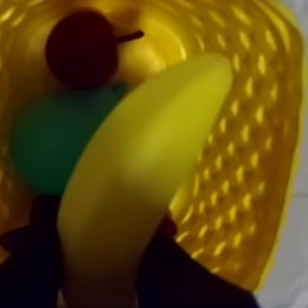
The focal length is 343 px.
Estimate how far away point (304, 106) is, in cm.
15.2
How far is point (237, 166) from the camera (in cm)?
21.4
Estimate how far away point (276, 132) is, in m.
0.18
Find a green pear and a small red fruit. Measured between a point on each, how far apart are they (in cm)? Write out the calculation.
Green pear: pixel (46, 145), depth ≈ 18.1 cm
Small red fruit: pixel (82, 47), depth ≈ 18.8 cm
Gap across the image ≈ 5.8 cm
Depth gap = 18.8 - 18.1 = 0.7 cm
Total distance = √(gap across the image² + depth gap²) = √(5.8² + 0.7²) = 5.8 cm
